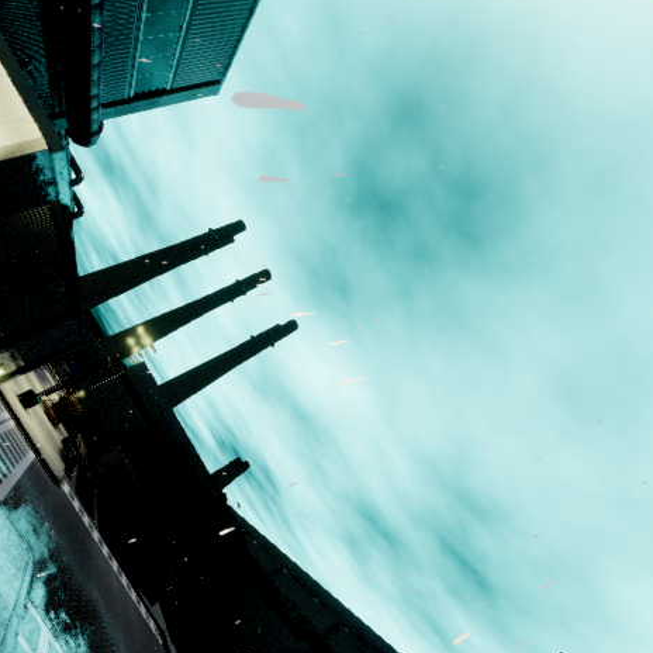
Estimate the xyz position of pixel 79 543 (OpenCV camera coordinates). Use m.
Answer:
(-14.65, 12.94, 28.93)

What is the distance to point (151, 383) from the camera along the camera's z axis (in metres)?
60.0

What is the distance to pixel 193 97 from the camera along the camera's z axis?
20475 mm

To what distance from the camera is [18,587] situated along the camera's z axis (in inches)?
600

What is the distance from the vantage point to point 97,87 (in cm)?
1494

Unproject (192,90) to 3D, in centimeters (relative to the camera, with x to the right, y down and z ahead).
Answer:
(-580, -1044, 1981)

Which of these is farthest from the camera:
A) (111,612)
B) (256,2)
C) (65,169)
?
(111,612)

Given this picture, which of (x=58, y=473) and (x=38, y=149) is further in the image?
(x=58, y=473)

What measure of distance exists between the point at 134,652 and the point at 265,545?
22.0m

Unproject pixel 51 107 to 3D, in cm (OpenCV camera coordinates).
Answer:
(-996, -808, 1691)

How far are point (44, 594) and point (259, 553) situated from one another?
31.8 metres

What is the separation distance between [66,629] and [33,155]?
21.2 m

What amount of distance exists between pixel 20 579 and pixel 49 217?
1620 cm

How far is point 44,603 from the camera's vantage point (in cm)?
1755

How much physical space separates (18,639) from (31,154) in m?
16.5

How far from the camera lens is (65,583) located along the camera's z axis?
21.5 m

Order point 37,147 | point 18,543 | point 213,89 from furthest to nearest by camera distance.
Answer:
point 213,89 → point 18,543 → point 37,147

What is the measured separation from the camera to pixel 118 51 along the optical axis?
15482 mm

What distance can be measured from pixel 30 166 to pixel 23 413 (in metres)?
38.0

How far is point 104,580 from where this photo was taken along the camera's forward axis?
29.8 m

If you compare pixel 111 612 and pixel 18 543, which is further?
pixel 111 612

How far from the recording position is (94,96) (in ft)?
50.1

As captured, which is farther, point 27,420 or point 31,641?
point 27,420
